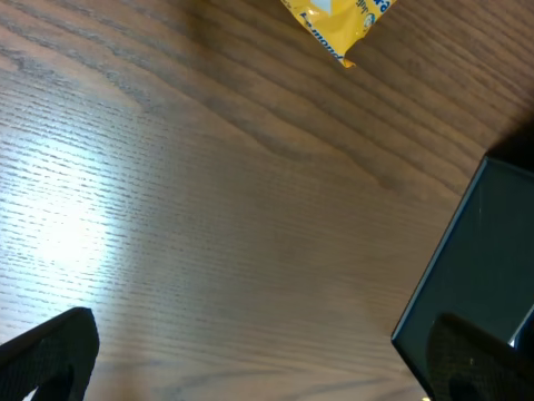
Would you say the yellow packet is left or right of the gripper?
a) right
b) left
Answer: a
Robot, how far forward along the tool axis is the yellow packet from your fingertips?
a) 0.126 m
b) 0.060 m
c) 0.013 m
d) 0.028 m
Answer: a
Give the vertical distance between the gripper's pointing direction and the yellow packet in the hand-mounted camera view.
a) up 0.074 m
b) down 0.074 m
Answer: a
